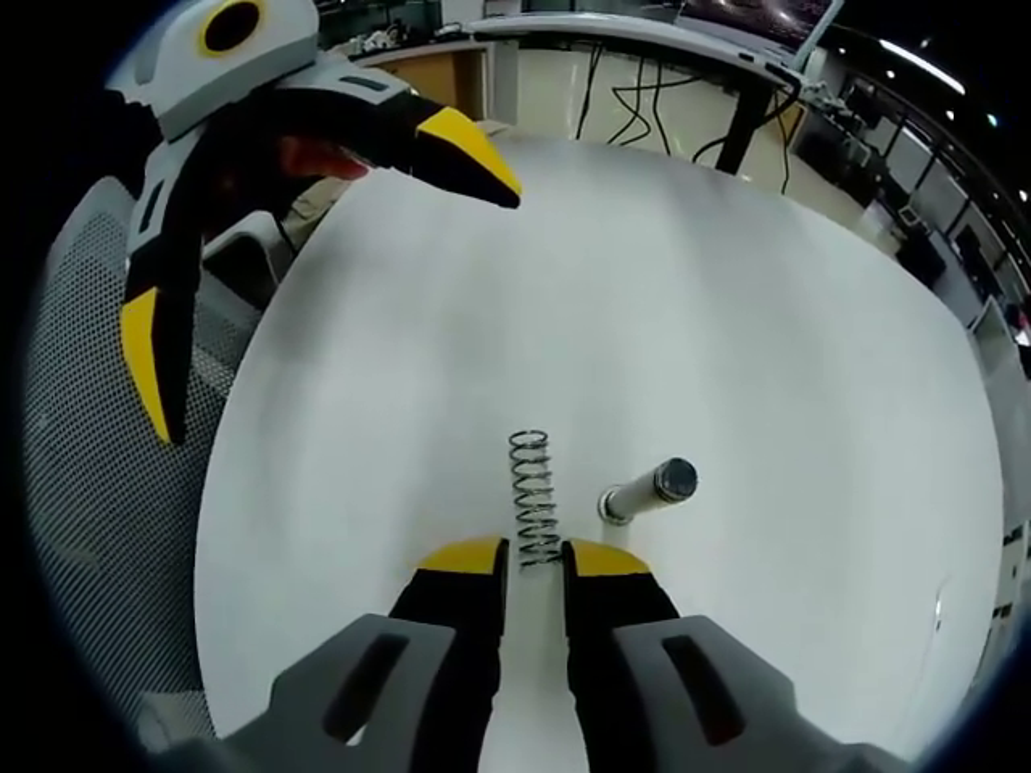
Is the sign of range_to(the pin) minus range_to(the spring) negative or positive?

Negative

Leaving out the nearer of the pin and the spring to the camera, is the pin the one left?

No

